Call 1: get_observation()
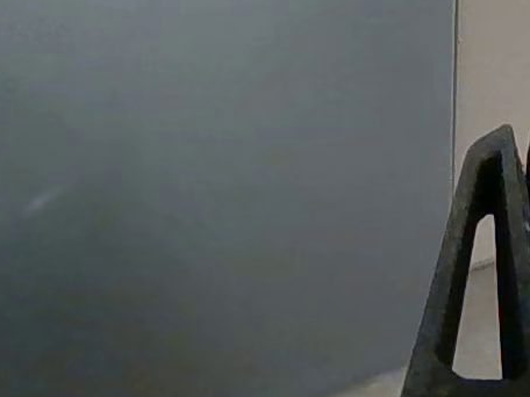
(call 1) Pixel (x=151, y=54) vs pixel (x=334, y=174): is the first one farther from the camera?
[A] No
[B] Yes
A
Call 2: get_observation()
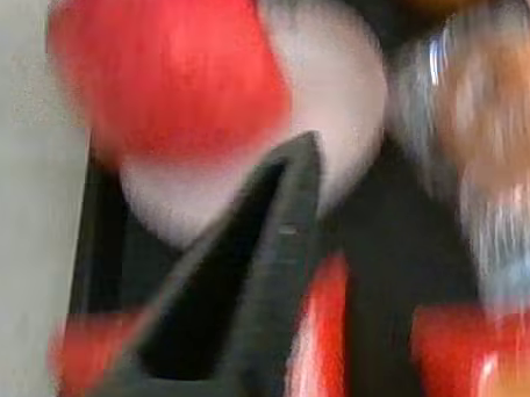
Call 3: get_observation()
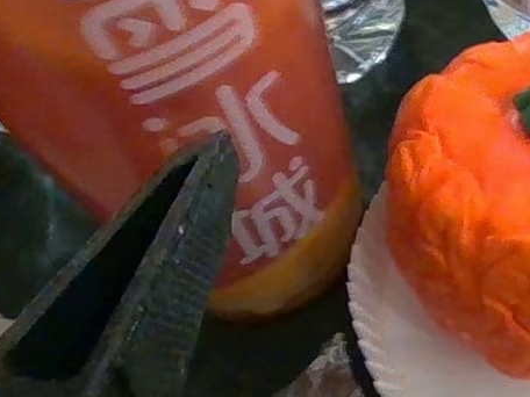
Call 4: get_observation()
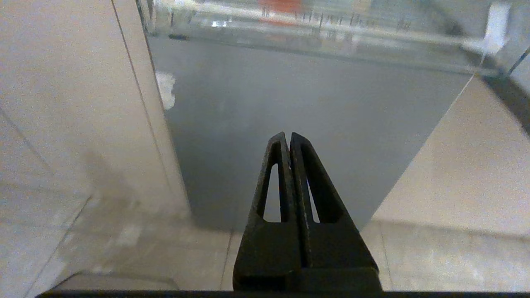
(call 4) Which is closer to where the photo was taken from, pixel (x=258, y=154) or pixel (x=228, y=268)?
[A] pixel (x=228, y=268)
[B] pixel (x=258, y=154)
B
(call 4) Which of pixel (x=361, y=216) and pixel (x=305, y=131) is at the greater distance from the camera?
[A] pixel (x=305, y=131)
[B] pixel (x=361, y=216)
B
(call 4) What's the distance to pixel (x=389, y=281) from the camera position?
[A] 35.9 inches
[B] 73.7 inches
A
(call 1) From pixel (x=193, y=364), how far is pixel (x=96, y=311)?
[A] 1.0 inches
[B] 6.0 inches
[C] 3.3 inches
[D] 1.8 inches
B
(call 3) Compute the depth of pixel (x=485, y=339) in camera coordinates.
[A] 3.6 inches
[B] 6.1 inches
B
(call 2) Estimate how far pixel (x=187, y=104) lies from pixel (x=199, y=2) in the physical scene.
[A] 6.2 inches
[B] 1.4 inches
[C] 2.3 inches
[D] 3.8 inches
B
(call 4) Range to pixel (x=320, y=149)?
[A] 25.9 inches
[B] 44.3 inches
A
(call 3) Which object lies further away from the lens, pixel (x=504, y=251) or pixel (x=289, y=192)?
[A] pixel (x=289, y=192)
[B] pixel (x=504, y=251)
A
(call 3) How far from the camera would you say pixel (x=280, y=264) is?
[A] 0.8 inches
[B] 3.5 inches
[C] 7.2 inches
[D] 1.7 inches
C
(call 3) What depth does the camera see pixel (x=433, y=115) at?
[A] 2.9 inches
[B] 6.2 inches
B
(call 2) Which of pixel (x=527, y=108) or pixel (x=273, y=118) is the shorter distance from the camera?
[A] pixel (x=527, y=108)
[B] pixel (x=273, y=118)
A
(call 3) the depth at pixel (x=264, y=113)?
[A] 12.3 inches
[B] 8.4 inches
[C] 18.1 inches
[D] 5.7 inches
D
